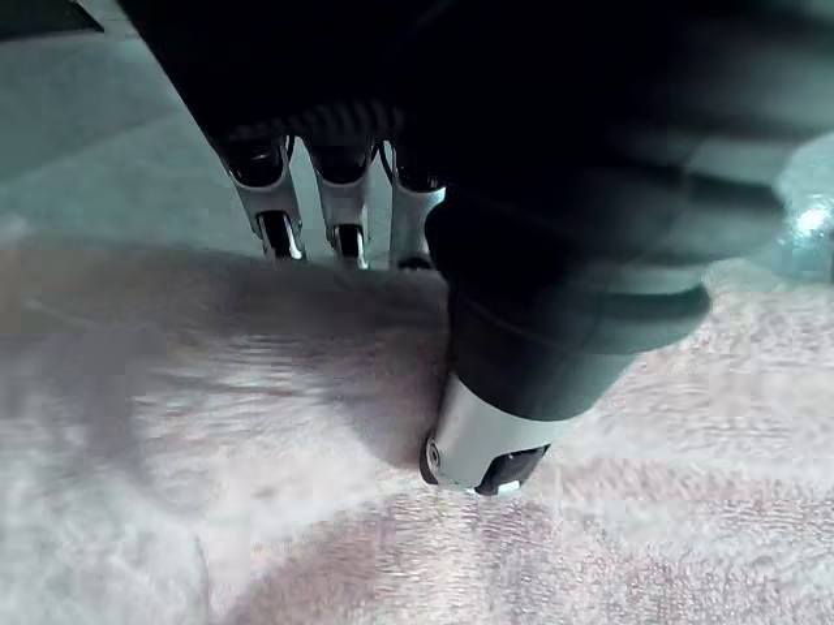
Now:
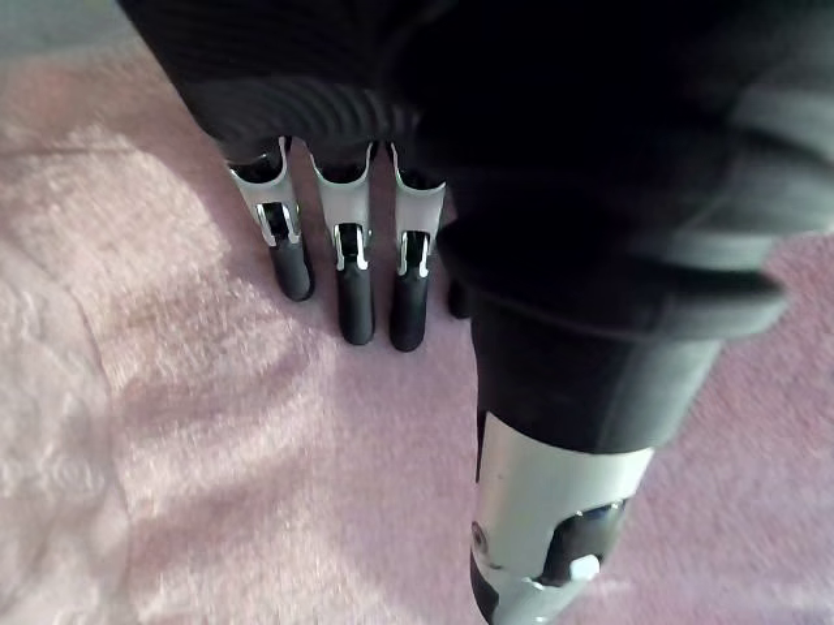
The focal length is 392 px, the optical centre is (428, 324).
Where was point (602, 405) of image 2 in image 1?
on the gripper
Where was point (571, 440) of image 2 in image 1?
on the gripper
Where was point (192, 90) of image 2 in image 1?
on the gripper
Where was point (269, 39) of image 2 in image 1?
on the gripper
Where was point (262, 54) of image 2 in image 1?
on the gripper
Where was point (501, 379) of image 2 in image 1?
on the gripper
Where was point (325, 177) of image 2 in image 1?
on the gripper
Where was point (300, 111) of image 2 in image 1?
on the gripper
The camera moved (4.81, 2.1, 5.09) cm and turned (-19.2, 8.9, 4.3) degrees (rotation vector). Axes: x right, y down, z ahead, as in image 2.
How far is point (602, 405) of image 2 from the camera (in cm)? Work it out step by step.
Same point in image 1: it moves with the camera, so can't triangulate
Estimated depth ≈ 5.6 cm
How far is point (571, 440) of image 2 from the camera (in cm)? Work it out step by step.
Same point in image 1: it moves with the camera, so can't triangulate
Estimated depth ≈ 6.1 cm
